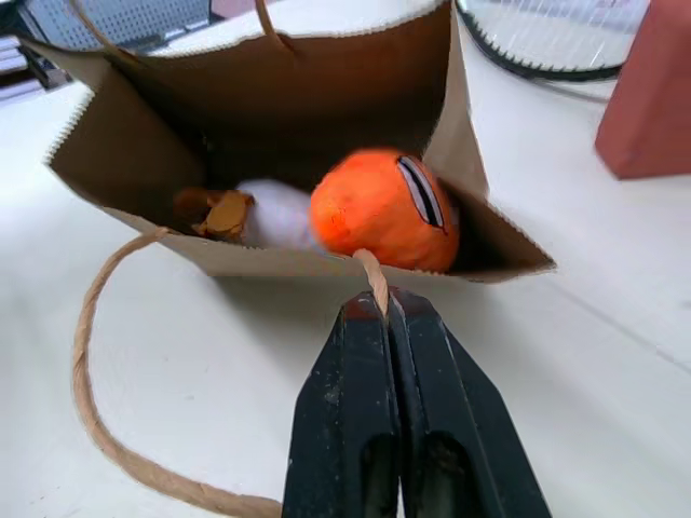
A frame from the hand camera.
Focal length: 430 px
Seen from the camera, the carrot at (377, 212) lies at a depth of 0.190 m.
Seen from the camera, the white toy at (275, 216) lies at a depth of 0.249 m.
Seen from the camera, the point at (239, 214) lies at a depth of 0.249 m.
